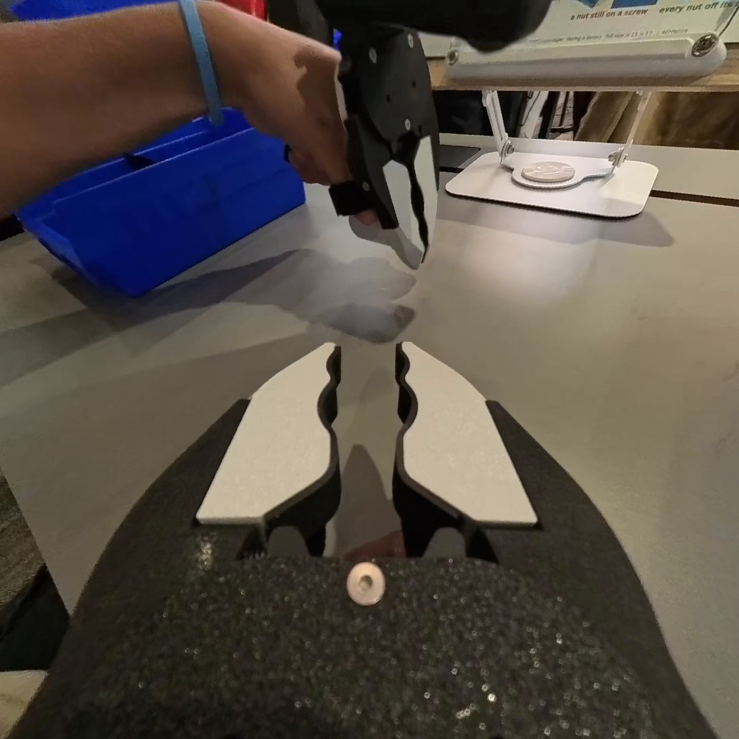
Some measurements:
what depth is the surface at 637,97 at It's 105 cm away.
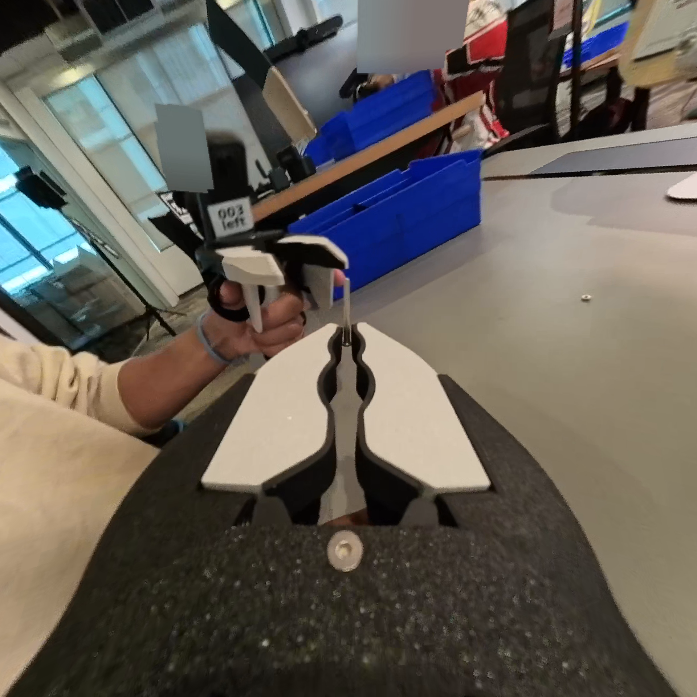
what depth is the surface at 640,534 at It's 13 cm away.
